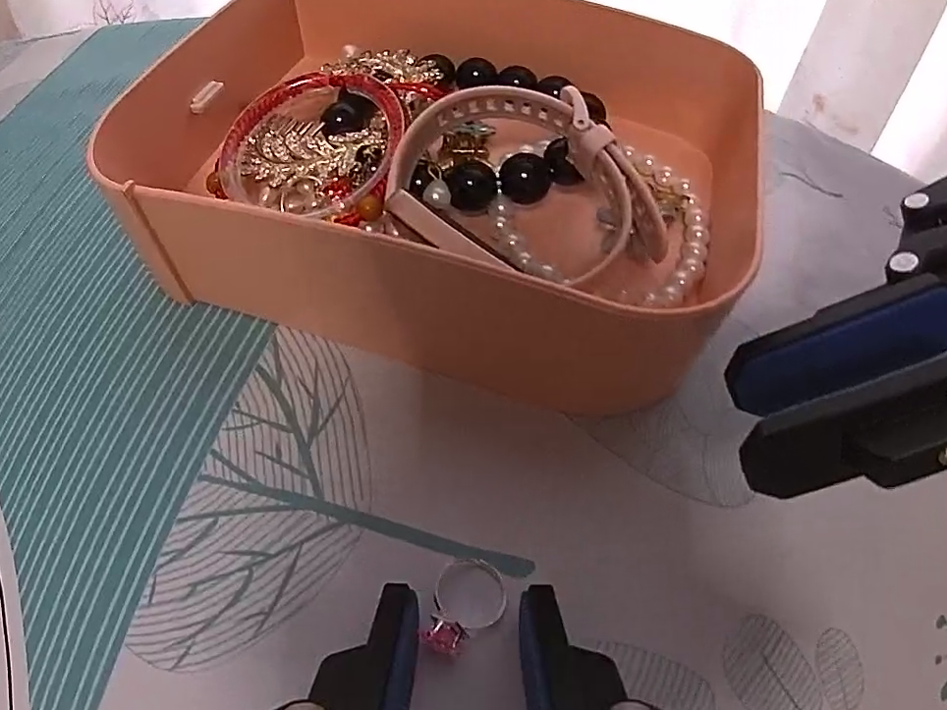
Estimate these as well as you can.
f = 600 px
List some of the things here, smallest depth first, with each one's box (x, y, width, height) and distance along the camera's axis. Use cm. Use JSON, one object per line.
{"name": "silver ring", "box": [420, 559, 87, 97], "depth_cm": 12.1}
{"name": "pearl bracelet", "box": [623, 146, 87, 161], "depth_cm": 15.2}
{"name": "red bangle", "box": [214, 73, 193, 147], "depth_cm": 15.7}
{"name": "black bead bracelet", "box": [321, 53, 286, 157], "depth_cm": 16.1}

